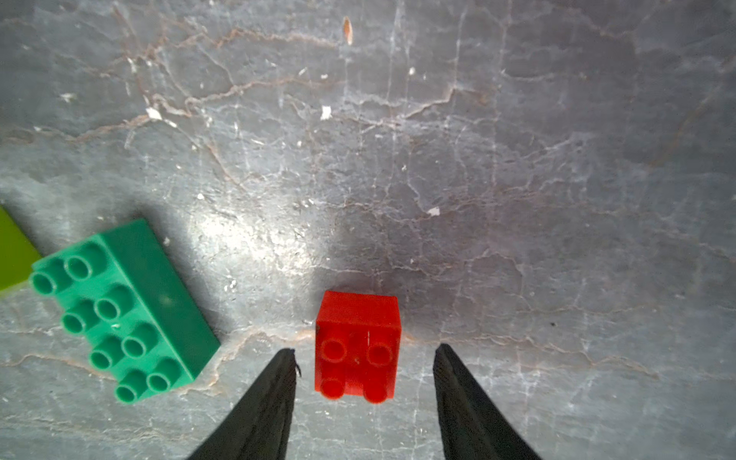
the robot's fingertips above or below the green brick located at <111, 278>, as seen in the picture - Below.
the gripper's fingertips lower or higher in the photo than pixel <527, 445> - Higher.
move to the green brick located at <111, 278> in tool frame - 0.092 m to the left, then 0.029 m up, then 0.012 m forward.
